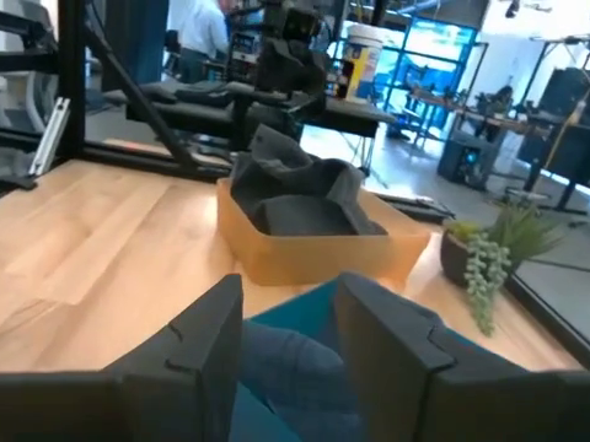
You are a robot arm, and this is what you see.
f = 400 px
Q: Estimate the camera's range to the surface at column 451, row 421. Measure in mm. Reply in plain English.
A: 58 millimetres.
Q: Could you estimate how far the surface at column 31, row 168 is from the camera? Measure in mm. Reply in plain English.
A: Somewhere near 604 millimetres.
Q: Distance from camera to the surface at column 360, row 300: does it exceed 50 millimetres? Yes or no?
A: yes
Q: Tell me the distance from the viewpoint to the surface at column 385, row 274. Measure in mm. Reply in plain English.
A: 530 millimetres or so.
Q: Tell me the distance from the viewpoint to the surface at column 47, row 149. Measure in mm. Reply in plain English.
A: I'd say 627 millimetres.
Q: How much is the distance from the surface at column 360, row 300 to the surface at column 370, row 109? Measure in mm. Reply in plain English.
A: Around 1172 millimetres.
Q: How much farther into the scene does the surface at column 370, row 109 lie than the surface at column 294, row 270? Measure in mm. Reply in plain English.
A: 733 millimetres behind.
